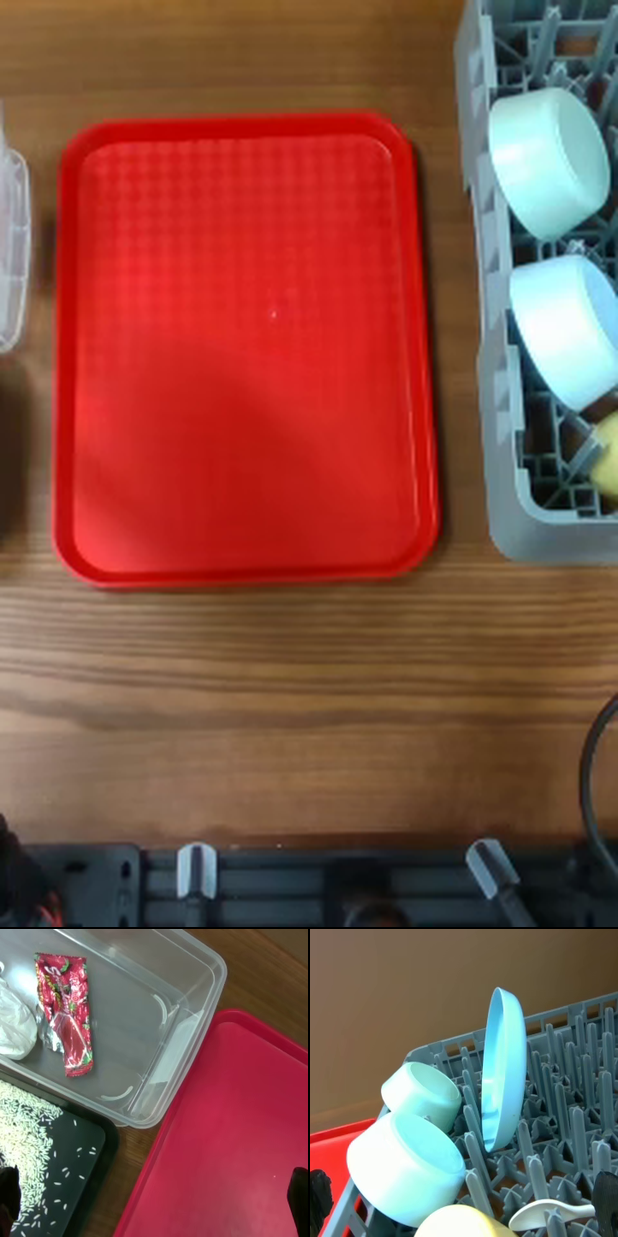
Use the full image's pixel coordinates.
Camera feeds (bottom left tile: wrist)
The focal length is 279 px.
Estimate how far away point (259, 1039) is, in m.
0.39
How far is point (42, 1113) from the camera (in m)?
0.30
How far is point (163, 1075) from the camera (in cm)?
27.5
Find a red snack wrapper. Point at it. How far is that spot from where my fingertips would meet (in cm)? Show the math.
Where the fingertips would meet: at (153, 1182), depth ≈ 9.5 cm
Red snack wrapper: at (66, 1010), depth ≈ 30.8 cm
Forward = object depth − fingertip depth = 30.8 − 9.5 = 21.3 cm
Right of the fingertips ≈ -9.9 cm
Down from the fingertips ≈ -11.5 cm
Straight-line distance = √(forward² + right² + down²) = √(21.3² + (-9.9)² + (-11.5)²) = 26.2 cm
